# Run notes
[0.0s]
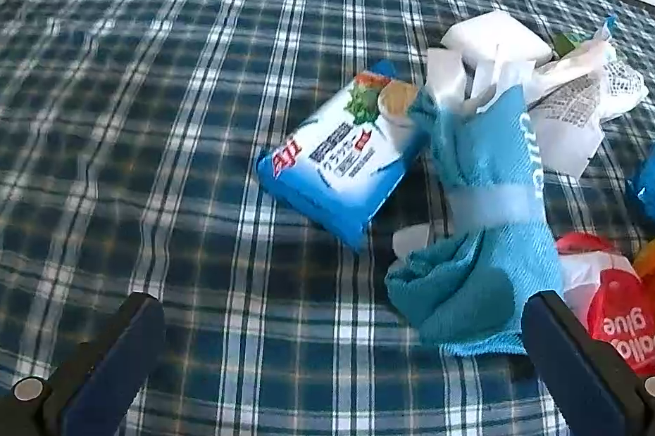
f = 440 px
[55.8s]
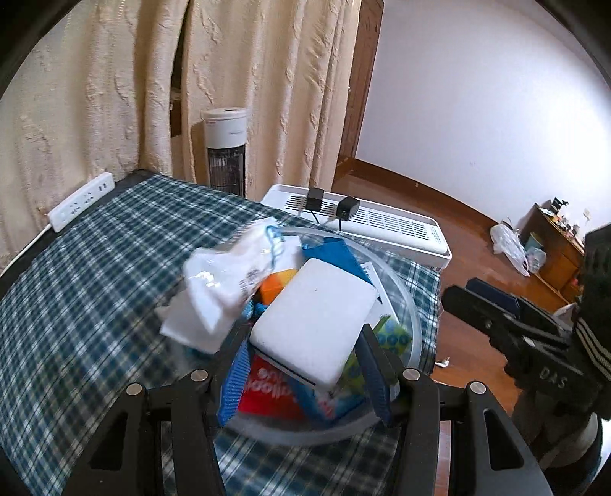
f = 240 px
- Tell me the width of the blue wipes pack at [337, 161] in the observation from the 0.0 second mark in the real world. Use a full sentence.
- The width across the blue wipes pack at [337, 161] in the observation from the 0.0 second mark works out to 0.044 m.
